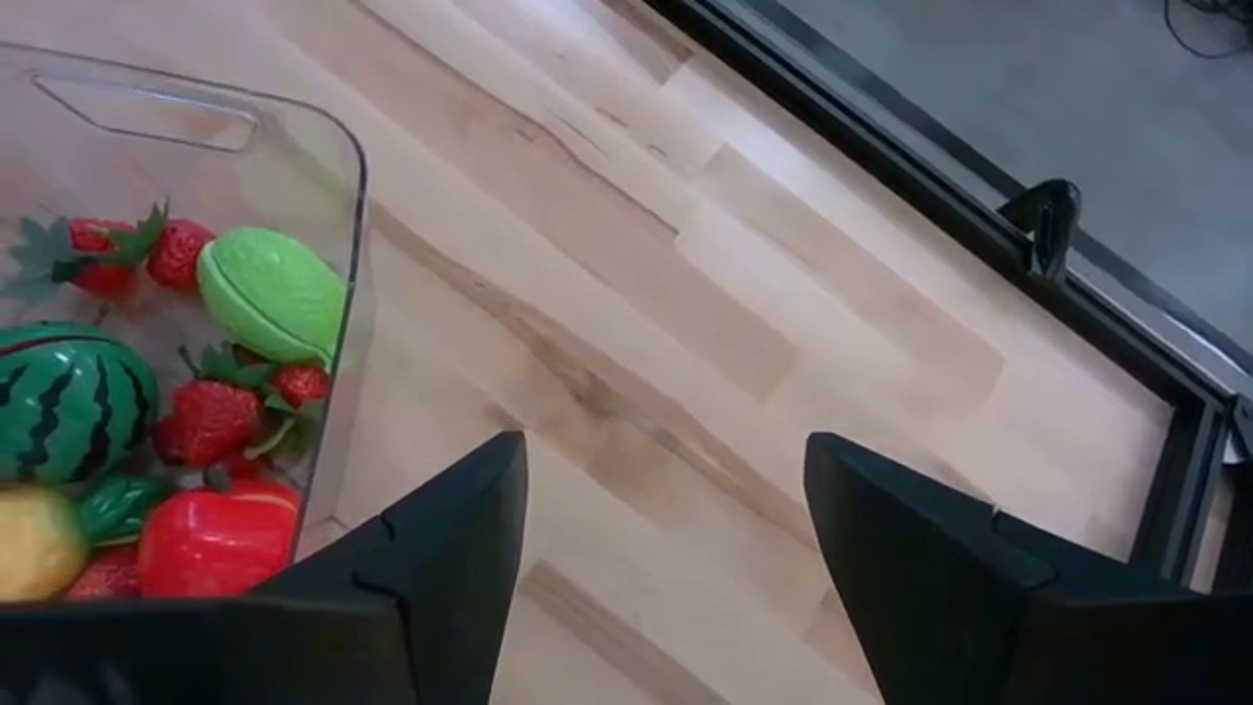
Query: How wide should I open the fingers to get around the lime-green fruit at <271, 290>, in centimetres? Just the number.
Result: 6.3
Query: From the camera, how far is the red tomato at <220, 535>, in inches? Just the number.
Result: 8.9
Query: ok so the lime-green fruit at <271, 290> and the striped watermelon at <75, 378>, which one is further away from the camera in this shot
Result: lime-green fruit
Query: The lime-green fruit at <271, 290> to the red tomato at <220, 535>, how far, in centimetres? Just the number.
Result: 10.0
